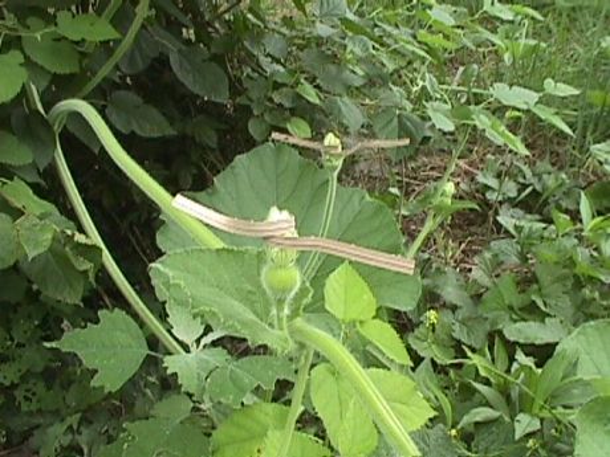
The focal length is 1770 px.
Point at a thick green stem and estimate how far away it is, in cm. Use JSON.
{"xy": [108, 256], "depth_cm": 177.1}
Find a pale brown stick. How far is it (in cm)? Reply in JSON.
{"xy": [292, 243], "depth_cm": 113.9}
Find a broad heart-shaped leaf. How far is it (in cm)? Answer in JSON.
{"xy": [306, 205], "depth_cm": 164.7}
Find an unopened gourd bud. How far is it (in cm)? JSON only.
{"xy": [281, 266], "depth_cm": 118.7}
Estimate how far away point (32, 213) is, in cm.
177.0
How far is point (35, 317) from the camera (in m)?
2.03
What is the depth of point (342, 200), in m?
1.66
